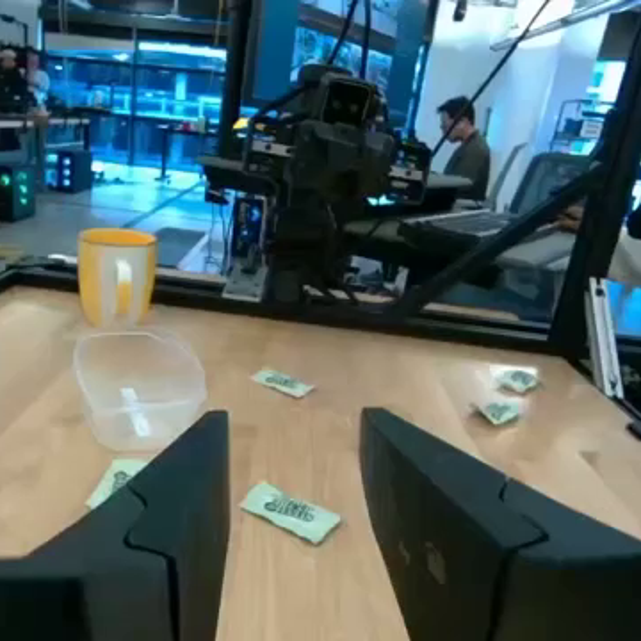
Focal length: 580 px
<question>tool tip to the green sachet at (294, 515), distance please
Roughly is fine.</question>
<answer>11 inches</answer>
